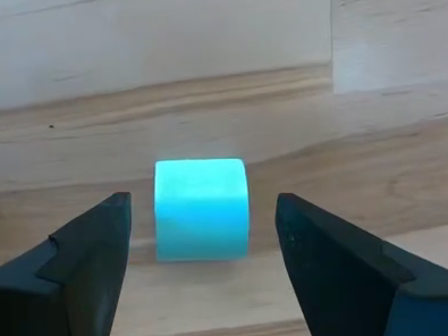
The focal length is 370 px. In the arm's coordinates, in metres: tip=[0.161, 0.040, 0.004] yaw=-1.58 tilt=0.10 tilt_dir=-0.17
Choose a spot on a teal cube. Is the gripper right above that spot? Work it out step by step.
Teal cube: pixel (199, 209)
Where the gripper would land: (211, 210)
Gap right in the image: about -0.003 m
Gap up in the image: about 0.000 m
Image right, in the arm's axes = (cos(yaw), sin(yaw)) = (cos(-1.58), sin(-1.58)) = (-0.009, -1.000)
Image up, in the arm's axes = (-sin(yaw), cos(yaw)) = (1.000, -0.009)
Move = gap right * image right + gap up * image up = -0.003 * (-0.009, -1.000) + 0.000 * (1.000, -0.009) = (0.000, 0.003) m
Goal = tip + move = (0.161, 0.040) + (0.000, 0.003) = (0.161, 0.043) m
Length of the move = sqrt(0.000^2 + 0.003^2) = 0.003 m
Lined up (within 0.02 m)? 0.003 < 0.02, so yes
